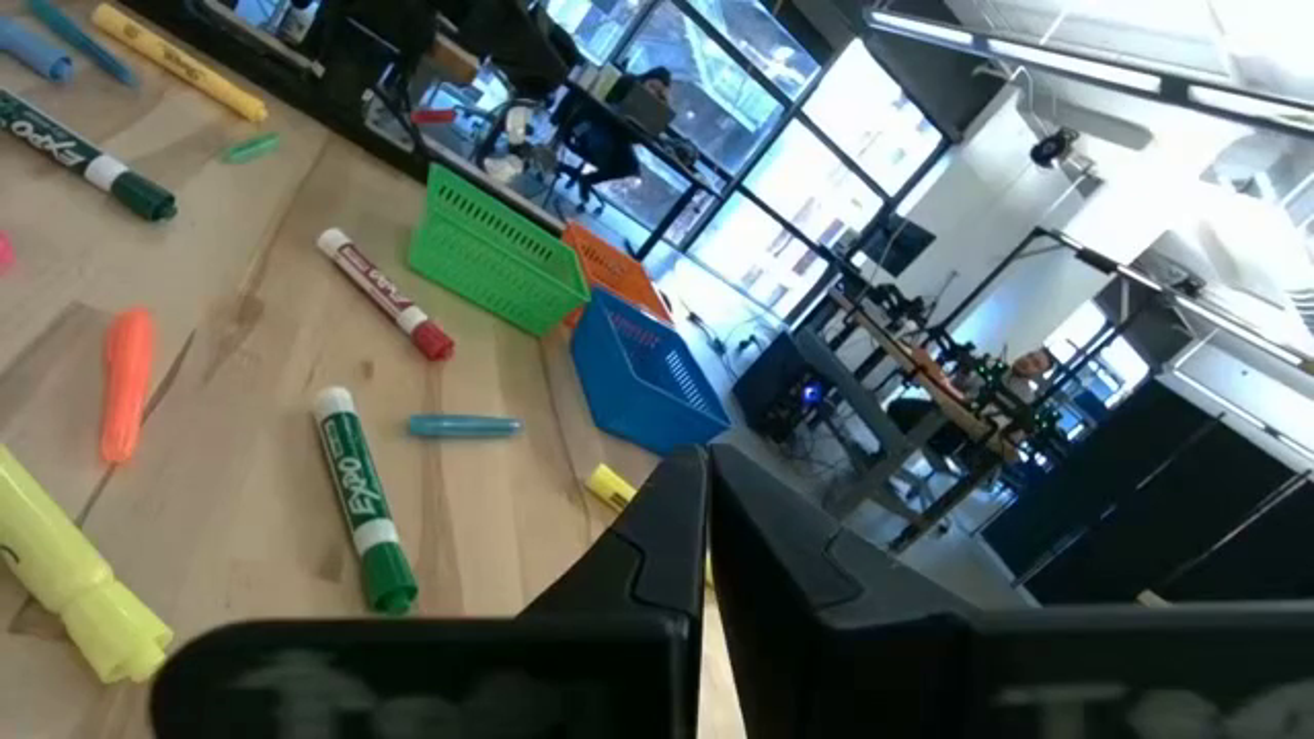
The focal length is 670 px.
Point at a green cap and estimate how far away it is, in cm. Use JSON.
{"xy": [384, 567], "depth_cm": 26.4}
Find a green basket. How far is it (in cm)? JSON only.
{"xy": [481, 249], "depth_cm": 51.6}
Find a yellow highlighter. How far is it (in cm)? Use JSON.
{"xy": [120, 637], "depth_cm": 18.6}
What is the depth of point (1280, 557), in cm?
351.7
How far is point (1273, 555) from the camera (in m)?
3.533
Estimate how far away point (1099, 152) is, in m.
3.995
